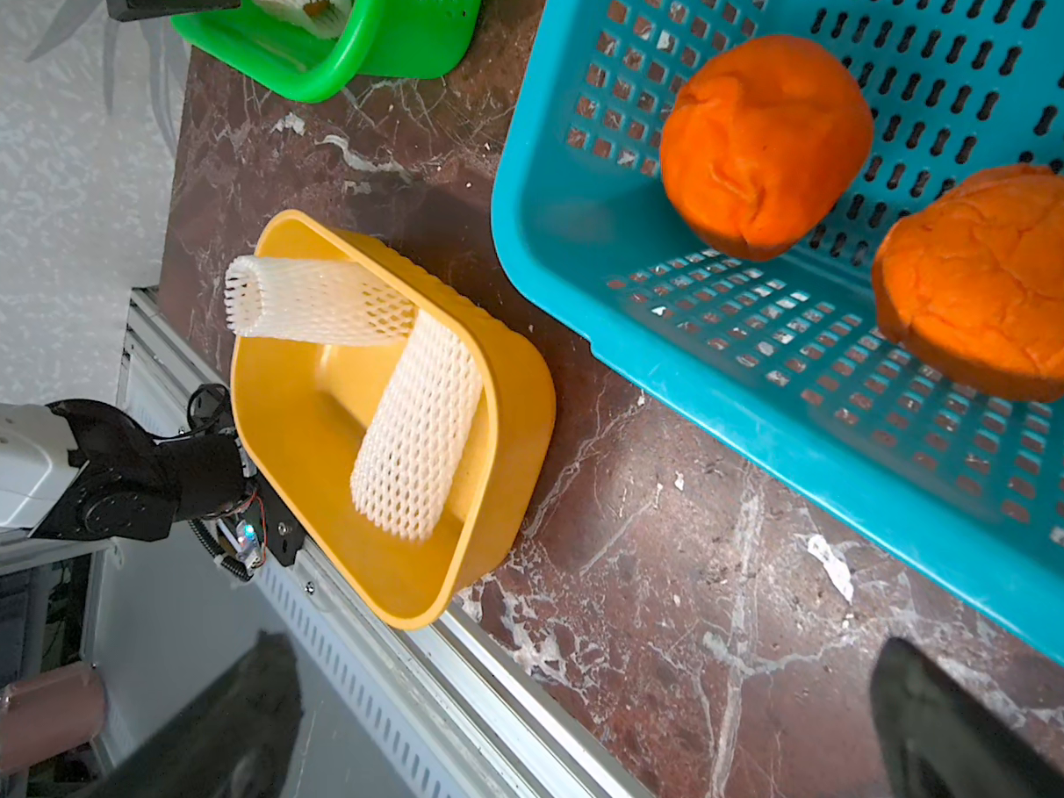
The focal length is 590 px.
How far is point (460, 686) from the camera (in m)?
0.38
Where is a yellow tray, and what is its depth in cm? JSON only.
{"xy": [308, 390], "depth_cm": 45.2}
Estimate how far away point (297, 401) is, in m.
0.44
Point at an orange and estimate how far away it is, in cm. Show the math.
Location: (770, 123)
Edge pixels: (695, 74), (830, 210)
Apparent size = sqrt((830 - 695)^2 + (210 - 74)^2) = 192 px
Physical size: about 6.4 cm
Distance from the camera = focal length * physical size / apparent size = 590 * 6.4 / 192 = 19.7 cm
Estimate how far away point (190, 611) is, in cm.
60.4
